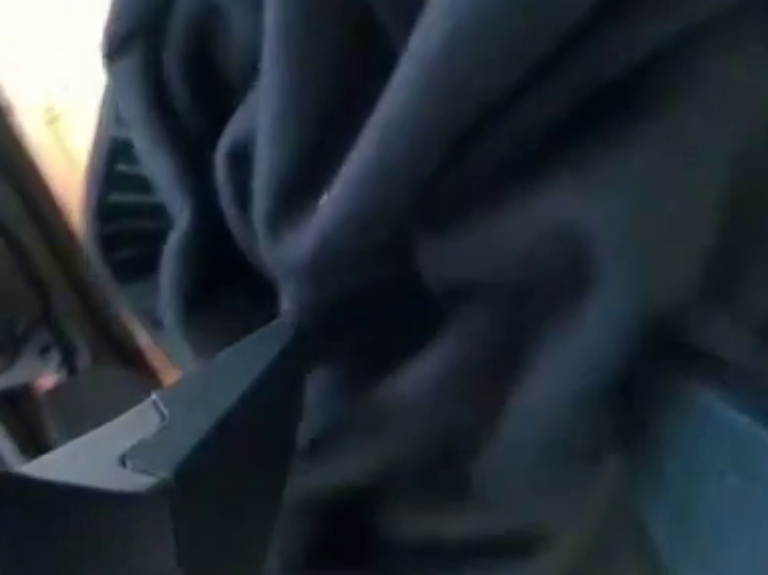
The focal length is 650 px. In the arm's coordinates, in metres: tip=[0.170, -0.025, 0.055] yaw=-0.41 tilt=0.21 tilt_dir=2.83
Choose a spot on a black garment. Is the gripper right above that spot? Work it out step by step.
Black garment: pixel (397, 262)
Spot straight below the gripper: (441, 340)
Error right in the picture ≈ -0.006 m
Error up in the picture ≈ 0.017 m
Picture right, in the arm's axes = (cos(yaw), sin(yaw)) = (cos(-0.41), sin(-0.41)) = (0.917, -0.399)
Picture up, in the arm's axes = (-sin(yaw), cos(yaw)) = (0.399, 0.917)
Move = error right × picture right + error up × picture up = -0.006 × (0.917, -0.399) + 0.017 × (0.399, 0.917) = (0.001, 0.018) m
New position = tip + move = (0.170, -0.025) + (0.001, 0.018) = (0.171, -0.007) m
Distance to move = √(0.001² + 0.018²) = 0.018 m
Lined up (within 0.02 m)? 0.018 < 0.02, so yes
